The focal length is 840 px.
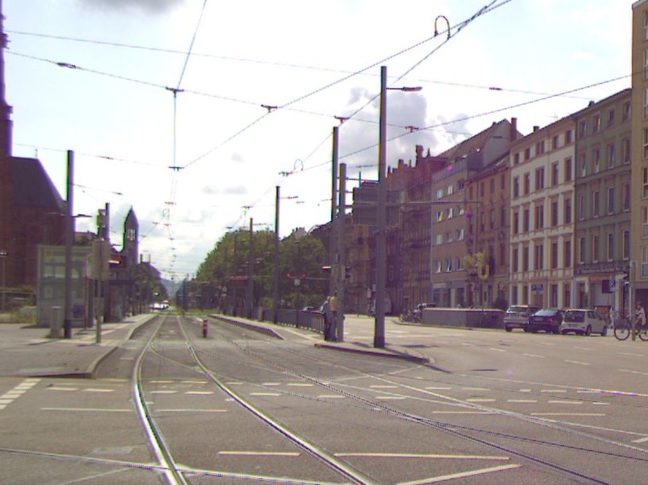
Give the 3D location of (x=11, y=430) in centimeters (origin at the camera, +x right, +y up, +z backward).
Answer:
(-339, -202, -1007)

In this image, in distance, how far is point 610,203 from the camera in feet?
199

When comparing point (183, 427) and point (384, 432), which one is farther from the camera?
point (183, 427)

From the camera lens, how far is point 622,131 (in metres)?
59.2

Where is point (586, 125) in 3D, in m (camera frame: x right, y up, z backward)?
(20.96, 9.10, -65.16)

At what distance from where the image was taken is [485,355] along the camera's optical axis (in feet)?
74.6

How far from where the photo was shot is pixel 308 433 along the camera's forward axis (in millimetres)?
9599

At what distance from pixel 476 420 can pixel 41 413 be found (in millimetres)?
5558

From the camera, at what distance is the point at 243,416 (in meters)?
11.0

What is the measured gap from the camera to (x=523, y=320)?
50.8 meters

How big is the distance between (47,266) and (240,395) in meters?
37.8

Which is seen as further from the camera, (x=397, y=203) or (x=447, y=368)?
(x=397, y=203)

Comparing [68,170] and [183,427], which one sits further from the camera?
[68,170]

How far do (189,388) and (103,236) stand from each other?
2005 cm

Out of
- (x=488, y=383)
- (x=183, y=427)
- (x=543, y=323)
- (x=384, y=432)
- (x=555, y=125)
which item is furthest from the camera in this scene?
(x=555, y=125)

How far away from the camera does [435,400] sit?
41.4 ft

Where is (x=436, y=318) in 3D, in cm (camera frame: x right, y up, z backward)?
(897, -580, -6625)

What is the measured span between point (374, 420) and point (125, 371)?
9.14m

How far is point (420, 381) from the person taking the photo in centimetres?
1551

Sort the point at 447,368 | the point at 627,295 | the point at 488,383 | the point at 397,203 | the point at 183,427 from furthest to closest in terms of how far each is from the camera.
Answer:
the point at 627,295 → the point at 397,203 → the point at 447,368 → the point at 488,383 → the point at 183,427

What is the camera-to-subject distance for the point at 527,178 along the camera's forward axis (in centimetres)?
7646

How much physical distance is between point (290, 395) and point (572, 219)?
57.6 meters

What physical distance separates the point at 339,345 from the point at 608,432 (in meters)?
19.6
